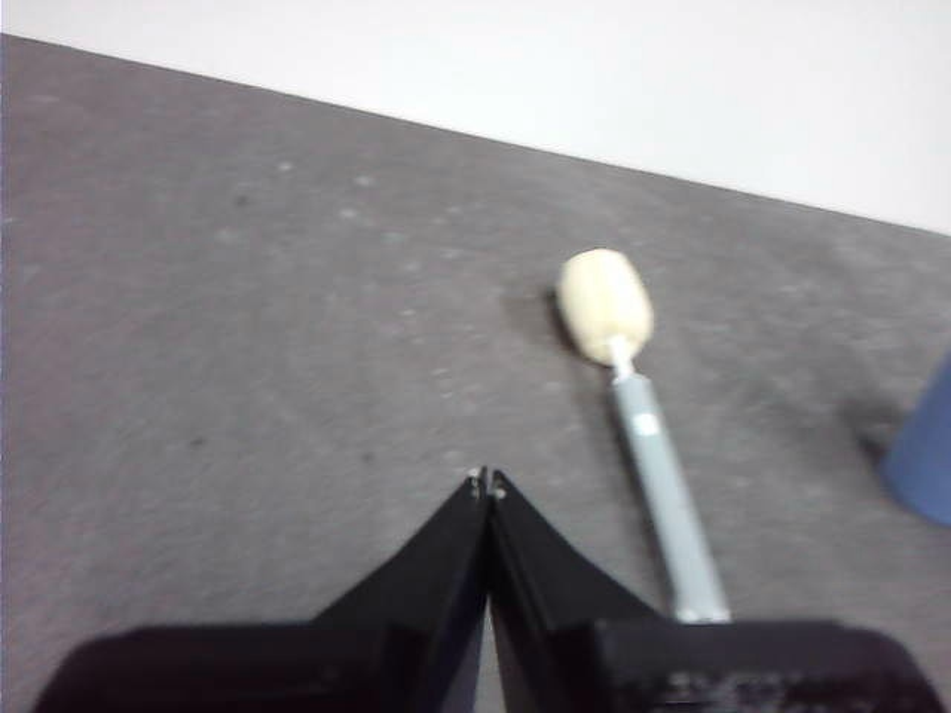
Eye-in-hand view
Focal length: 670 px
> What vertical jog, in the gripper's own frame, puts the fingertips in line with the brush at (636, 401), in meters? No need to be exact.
down by 0.08 meters
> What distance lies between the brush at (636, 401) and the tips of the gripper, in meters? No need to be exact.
roughly 0.26 meters
